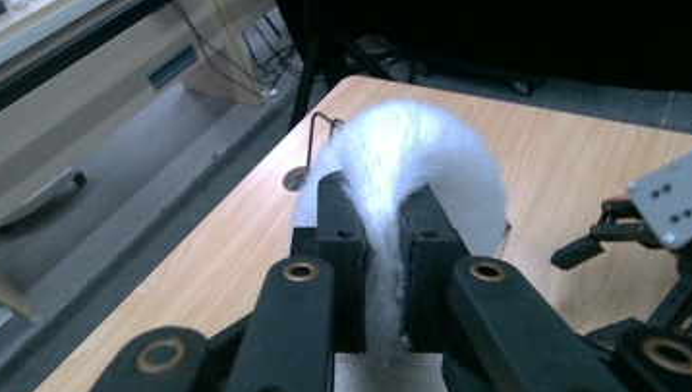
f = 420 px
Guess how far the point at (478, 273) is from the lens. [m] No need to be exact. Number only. 0.07
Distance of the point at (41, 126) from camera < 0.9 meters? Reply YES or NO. NO
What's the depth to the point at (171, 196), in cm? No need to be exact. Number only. 159
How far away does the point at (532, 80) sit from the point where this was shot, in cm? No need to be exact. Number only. 152
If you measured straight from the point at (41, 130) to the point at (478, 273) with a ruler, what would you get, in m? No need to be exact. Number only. 1.49
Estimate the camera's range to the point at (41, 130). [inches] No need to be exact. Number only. 48
